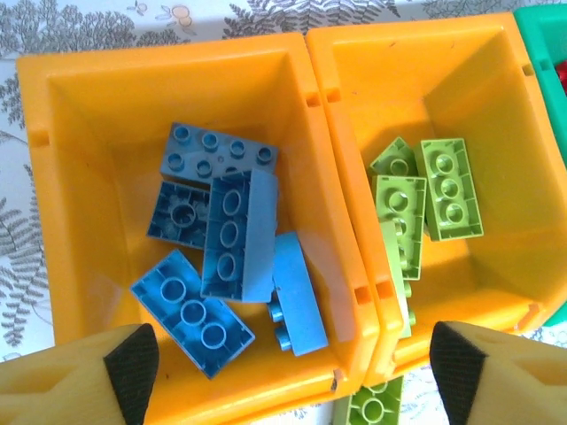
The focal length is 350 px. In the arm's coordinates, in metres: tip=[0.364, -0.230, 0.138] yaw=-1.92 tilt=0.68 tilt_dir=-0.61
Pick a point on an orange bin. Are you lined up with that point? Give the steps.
Orange bin: at (101, 110)
Going straight down, the gripper lands at: (252, 309)
Error right in the image ~ -0.078 m
Error up in the image ~ 0.097 m
Image right, in the arm's axes = (cos(yaw), sin(yaw)) = (cos(-1.92), sin(-1.92)) = (-0.342, -0.940)
Image up, in the arm's axes = (-sin(yaw), cos(yaw)) = (0.940, -0.342)
Move = error right * image right + error up * image up = -0.078 * (-0.342, -0.940) + 0.097 * (0.940, -0.342) = (0.118, 0.040) m
Goal = tip + move = (0.364, -0.230) + (0.118, 0.040) = (0.482, -0.190) m
Length of the move = sqrt(0.118**2 + 0.040**2) = 0.125 m
Lined up (within 0.02 m)? 0.125 >= 0.02, so no
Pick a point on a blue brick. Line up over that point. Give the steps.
Blue brick: at (204, 327)
Going straight down, the gripper lands at: (252, 309)
Error right in the image ~ -0.027 m
Error up in the image ~ -0.007 m
Image right, in the arm's axes = (cos(yaw), sin(yaw)) = (cos(-1.92), sin(-1.92)) = (-0.342, -0.940)
Image up, in the arm's axes = (-sin(yaw), cos(yaw)) = (0.940, -0.342)
Move = error right * image right + error up * image up = -0.027 * (-0.342, -0.940) + (-0.007) * (0.940, -0.342) = (0.003, 0.028) m
Goal = tip + move = (0.364, -0.230) + (0.003, 0.028) = (0.367, -0.202) m
Length of the move = sqrt(0.003**2 + 0.028**2) = 0.028 m
Lined up before moving (within 0.02 m)? 0.028 >= 0.02, so no
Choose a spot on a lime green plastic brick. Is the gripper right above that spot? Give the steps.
Lime green plastic brick: at (452, 205)
Going straight down, the gripper lands at: (252, 309)
Error right in the image ~ 0.121 m
Error up in the image ~ 0.061 m
Image right, in the arm's axes = (cos(yaw), sin(yaw)) = (cos(-1.92), sin(-1.92)) = (-0.342, -0.940)
Image up, in the arm's axes = (-sin(yaw), cos(yaw)) = (0.940, -0.342)
Move = error right * image right + error up * image up = 0.121 * (-0.342, -0.940) + 0.061 * (0.940, -0.342) = (0.016, -0.135) m
Goal = tip + move = (0.364, -0.230) + (0.016, -0.135) = (0.380, -0.365) m
Length of the move = sqrt(0.016**2 + (-0.135)**2) = 0.136 m
Lined up (within 0.02 m)? 0.136 >= 0.02, so no
